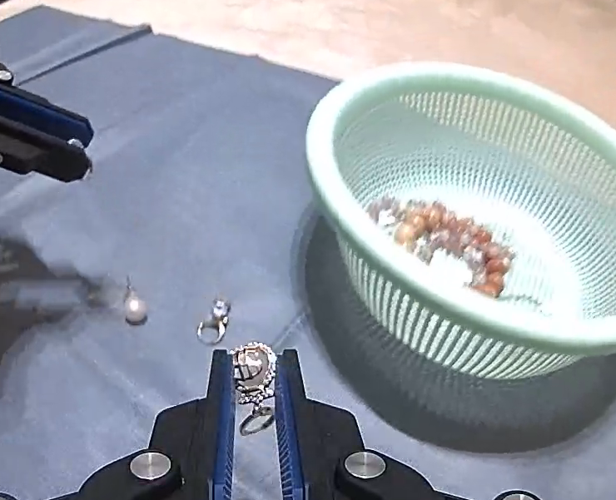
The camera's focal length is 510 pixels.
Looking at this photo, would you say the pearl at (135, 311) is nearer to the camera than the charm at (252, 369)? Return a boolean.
False
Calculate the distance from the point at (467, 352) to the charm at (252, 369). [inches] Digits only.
4.6
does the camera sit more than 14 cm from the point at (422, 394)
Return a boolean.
True
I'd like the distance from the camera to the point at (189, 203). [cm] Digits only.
30.7
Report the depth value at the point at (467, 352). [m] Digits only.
0.210
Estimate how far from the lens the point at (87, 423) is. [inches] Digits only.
7.9
